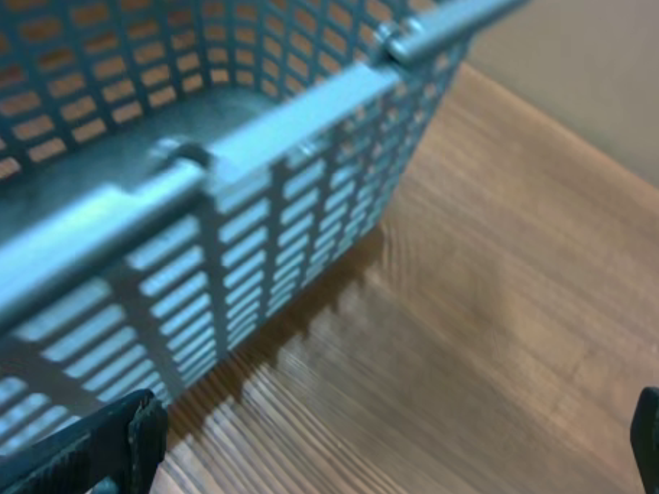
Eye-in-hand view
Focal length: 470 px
Input: Compute the lateral displacement of the grey basket at (x=133, y=240) from the center of the fingertips. Report lengths in cm. Number only. Count right as positive.
Output: -6.7
Input: In this camera frame, is the grey basket at (x=133, y=240) above or below where the gripper is pointing, i.e. should it move up or down?
Output: up
Input: Depth to the grey basket at (x=133, y=240), please. Report lengths in cm. Number only.
Output: 12.0
